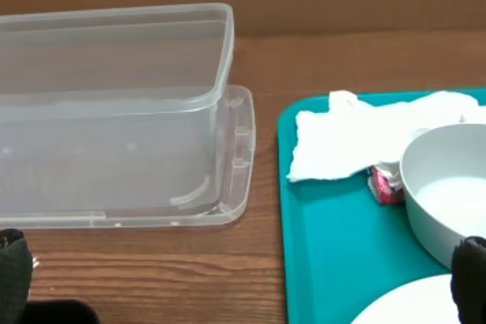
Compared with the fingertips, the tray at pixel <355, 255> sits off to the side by 73 mm to the right.
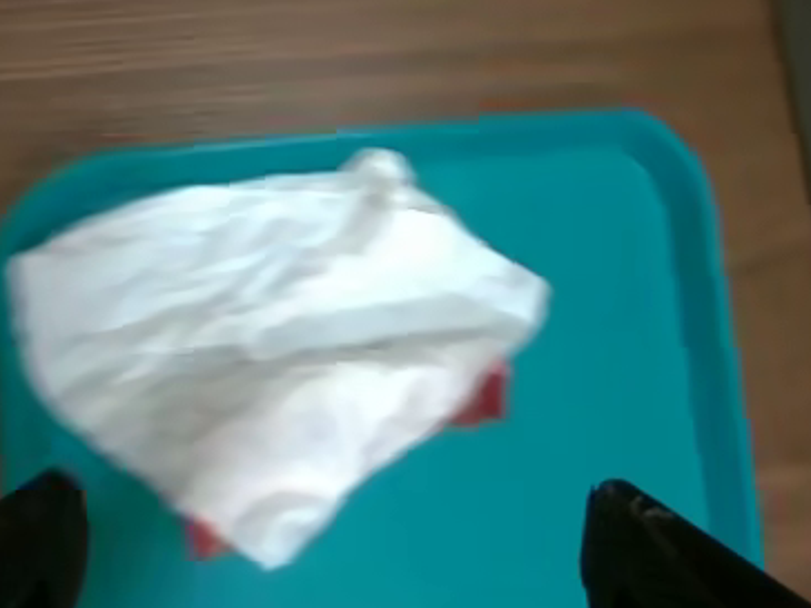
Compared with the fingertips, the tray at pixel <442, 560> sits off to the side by 43 mm to the right.
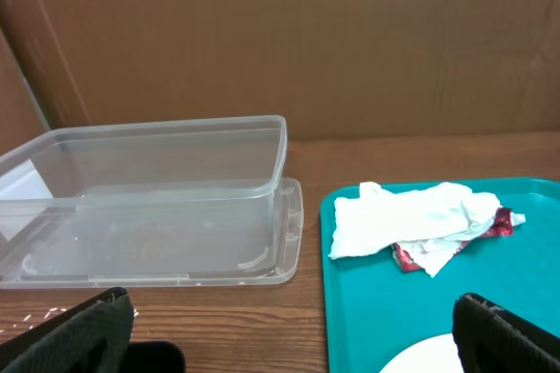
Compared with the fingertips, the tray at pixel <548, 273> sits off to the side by 230 mm to the right.
